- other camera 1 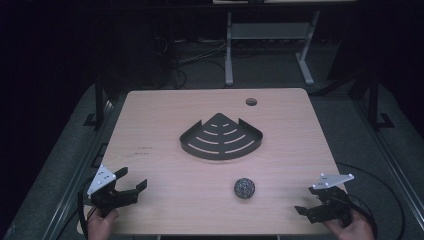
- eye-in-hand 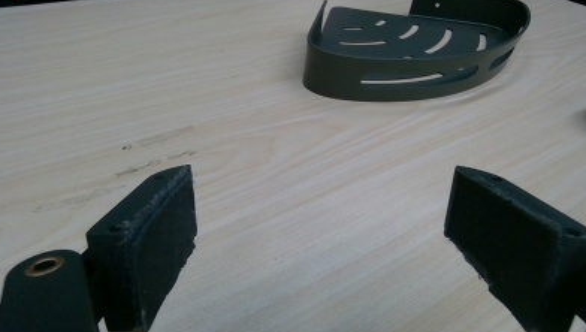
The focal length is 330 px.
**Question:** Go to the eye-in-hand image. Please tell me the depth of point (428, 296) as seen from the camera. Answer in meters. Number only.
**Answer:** 0.166

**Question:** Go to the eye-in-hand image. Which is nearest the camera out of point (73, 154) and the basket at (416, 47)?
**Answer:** point (73, 154)

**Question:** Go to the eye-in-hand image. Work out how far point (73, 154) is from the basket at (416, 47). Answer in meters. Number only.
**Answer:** 0.347

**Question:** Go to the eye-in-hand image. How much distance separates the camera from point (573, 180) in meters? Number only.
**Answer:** 0.229

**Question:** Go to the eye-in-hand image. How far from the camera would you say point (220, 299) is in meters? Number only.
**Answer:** 0.160

